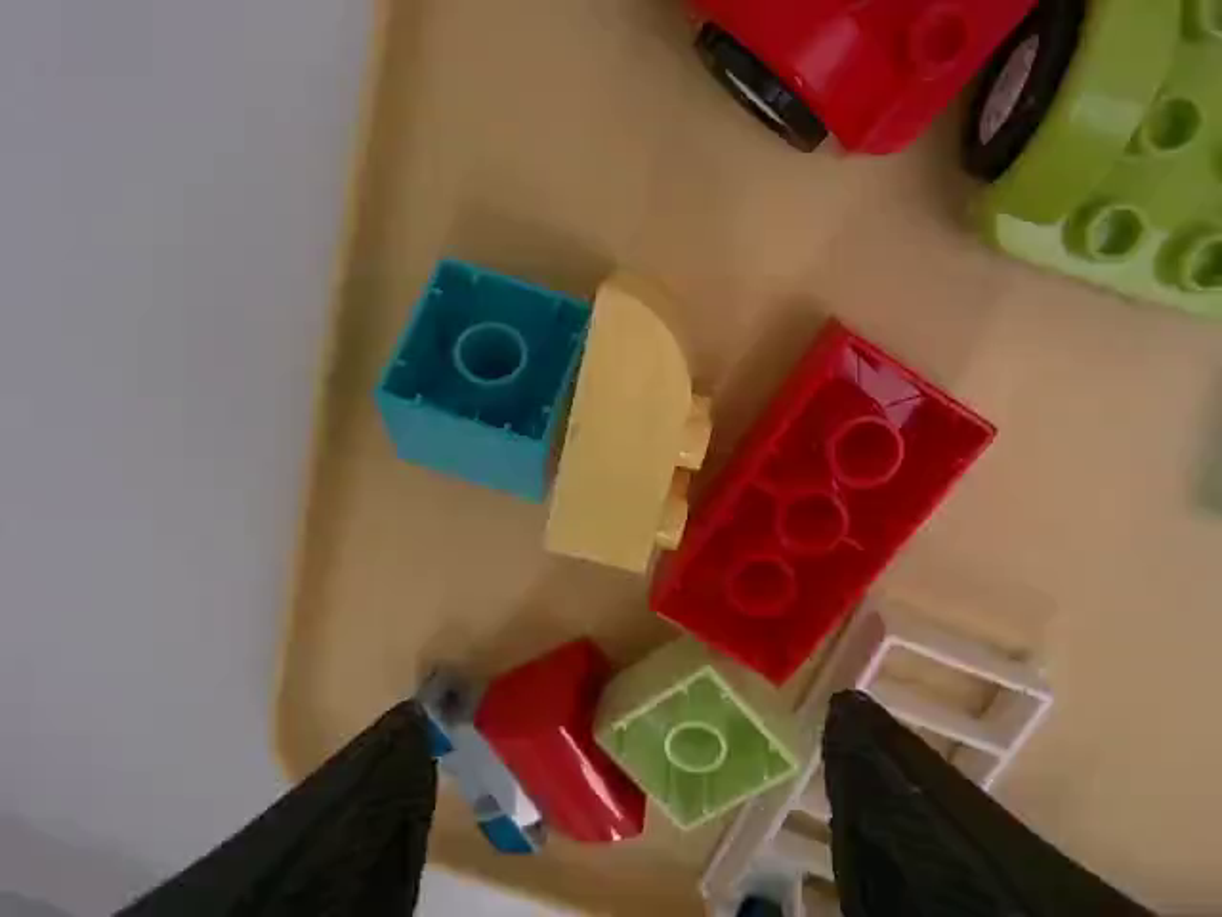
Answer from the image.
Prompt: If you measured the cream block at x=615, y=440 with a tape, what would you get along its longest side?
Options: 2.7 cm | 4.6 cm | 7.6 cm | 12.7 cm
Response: 4.6 cm

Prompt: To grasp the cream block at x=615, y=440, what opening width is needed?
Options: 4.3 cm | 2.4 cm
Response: 2.4 cm

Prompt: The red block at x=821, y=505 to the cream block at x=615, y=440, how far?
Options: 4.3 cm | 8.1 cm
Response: 4.3 cm

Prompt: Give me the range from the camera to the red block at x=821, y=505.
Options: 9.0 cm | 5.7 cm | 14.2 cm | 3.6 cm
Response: 14.2 cm

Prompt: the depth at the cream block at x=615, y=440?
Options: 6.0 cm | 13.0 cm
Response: 13.0 cm

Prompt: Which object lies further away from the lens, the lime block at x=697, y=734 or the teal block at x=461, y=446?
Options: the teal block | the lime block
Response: the lime block

